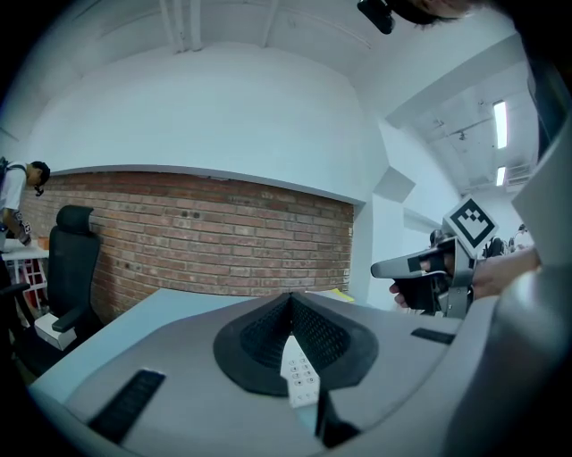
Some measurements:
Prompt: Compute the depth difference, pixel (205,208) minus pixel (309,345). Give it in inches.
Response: 24.0 in.

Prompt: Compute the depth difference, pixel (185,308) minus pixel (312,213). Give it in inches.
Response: -16.6 in.

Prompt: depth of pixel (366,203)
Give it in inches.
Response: 34.2 in.

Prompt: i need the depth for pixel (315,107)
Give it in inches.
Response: 31.9 in.

